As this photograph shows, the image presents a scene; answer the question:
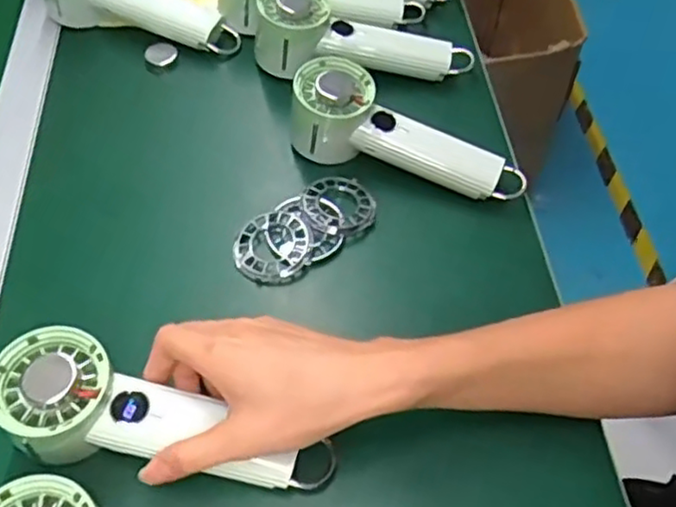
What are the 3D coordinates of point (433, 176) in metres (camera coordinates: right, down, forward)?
(0.076, -0.061, 0.522)

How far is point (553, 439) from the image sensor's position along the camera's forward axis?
41.7 cm

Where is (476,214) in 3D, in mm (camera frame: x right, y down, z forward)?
(111, -31, 525)

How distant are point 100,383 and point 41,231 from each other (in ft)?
0.56

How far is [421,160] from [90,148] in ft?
0.91

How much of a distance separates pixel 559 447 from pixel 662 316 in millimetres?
103

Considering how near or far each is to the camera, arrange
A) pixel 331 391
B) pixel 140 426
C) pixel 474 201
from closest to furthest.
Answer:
pixel 331 391 → pixel 140 426 → pixel 474 201

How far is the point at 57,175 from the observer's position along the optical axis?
1.767 feet

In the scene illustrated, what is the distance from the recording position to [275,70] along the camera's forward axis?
1.959 ft

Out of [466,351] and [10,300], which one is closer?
[466,351]

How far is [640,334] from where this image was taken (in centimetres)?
38.7

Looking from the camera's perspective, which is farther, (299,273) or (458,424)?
(299,273)

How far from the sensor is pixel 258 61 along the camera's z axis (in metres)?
0.61

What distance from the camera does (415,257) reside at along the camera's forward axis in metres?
0.52

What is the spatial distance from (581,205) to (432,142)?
42.45 inches

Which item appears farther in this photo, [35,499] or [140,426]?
[140,426]

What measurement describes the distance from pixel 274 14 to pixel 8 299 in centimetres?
30.5

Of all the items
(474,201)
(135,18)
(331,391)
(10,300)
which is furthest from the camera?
(135,18)

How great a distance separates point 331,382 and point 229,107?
330 millimetres

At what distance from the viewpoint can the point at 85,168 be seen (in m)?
0.56

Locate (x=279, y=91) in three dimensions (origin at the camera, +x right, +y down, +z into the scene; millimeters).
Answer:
(-52, -147, 601)

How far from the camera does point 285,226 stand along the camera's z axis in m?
0.51

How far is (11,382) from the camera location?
39.4 centimetres
